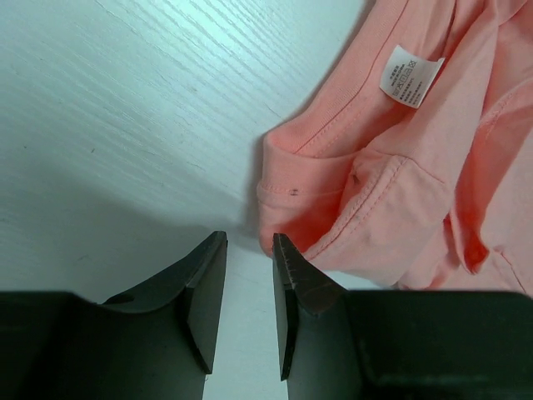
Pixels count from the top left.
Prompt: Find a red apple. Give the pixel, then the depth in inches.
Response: I can't answer that: there isn't a red apple in the photo.

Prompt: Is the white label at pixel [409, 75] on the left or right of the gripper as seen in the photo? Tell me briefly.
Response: The white label at pixel [409, 75] lies to the gripper's right.

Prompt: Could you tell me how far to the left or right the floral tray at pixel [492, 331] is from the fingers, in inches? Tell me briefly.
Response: I'd need a view that shows the floral tray, and this one doesn't.

